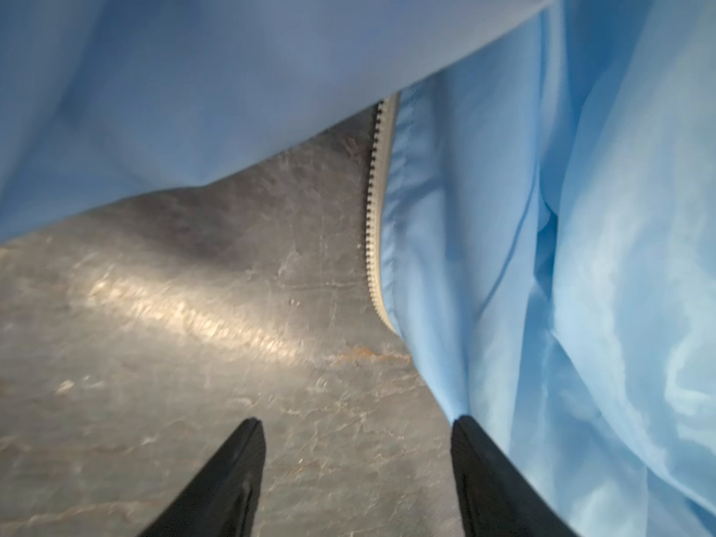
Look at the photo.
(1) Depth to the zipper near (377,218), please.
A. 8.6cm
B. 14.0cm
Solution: B
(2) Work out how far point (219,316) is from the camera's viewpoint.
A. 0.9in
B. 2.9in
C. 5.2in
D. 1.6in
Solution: C
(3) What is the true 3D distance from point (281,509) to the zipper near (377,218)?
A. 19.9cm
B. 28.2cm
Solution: A
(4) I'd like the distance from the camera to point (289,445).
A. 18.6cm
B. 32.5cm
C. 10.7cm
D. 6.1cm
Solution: A
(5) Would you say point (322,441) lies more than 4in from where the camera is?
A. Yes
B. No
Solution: A
